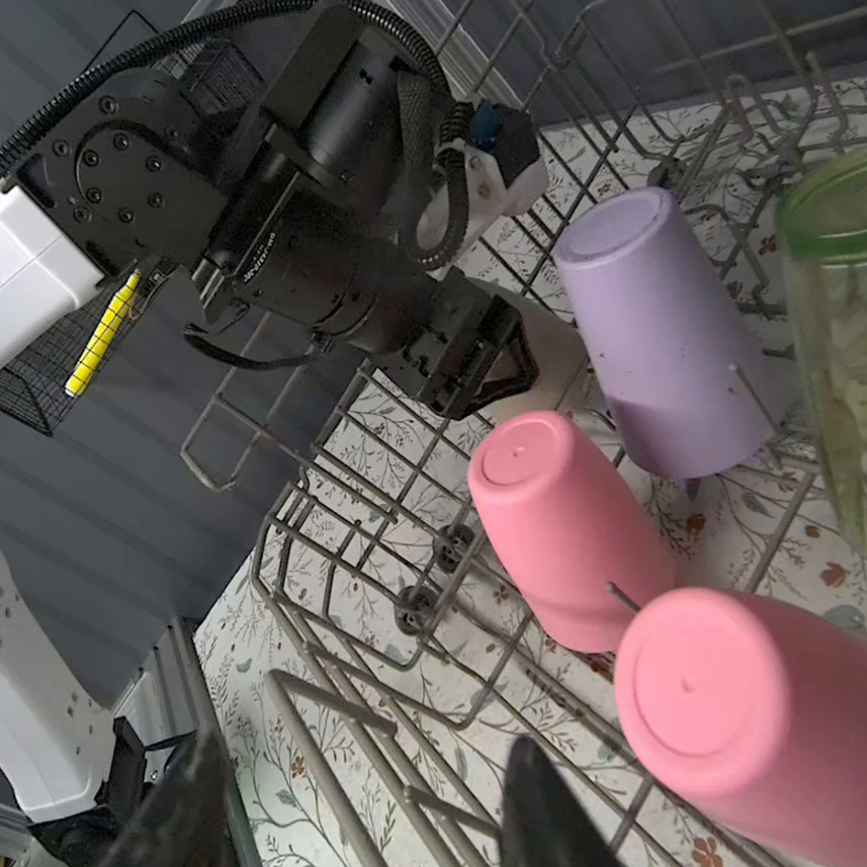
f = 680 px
Q1. If the camera were level and pointing due north, would the lilac plastic tumbler located at (x=676, y=354) be toward the west or east?
A1. East

Q2. Treating the image as a 2D array with row 0 at the bottom, is the lilac plastic tumbler located at (x=676, y=354) in a higher-numbered row than the pink cup located at (x=784, y=724)?
A2. Yes

